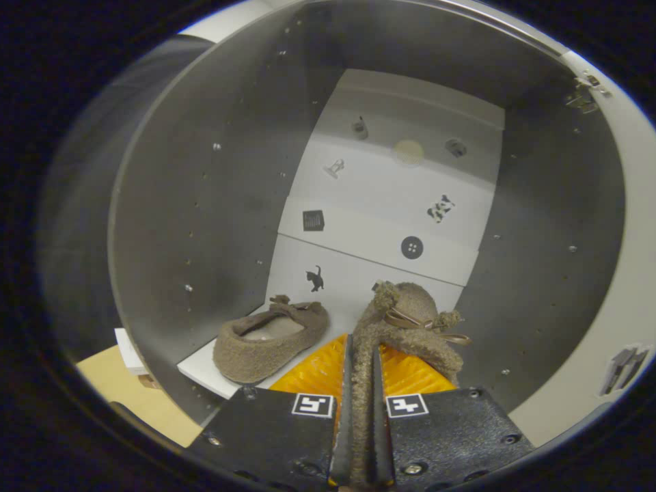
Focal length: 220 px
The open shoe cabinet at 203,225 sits 21.7 centimetres from the camera.
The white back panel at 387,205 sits 35.6 centimetres from the camera.
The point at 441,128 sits 31.6 centimetres from the camera.
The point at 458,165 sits 31.8 centimetres from the camera.
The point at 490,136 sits 29.0 centimetres from the camera.
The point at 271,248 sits 39.2 centimetres from the camera.
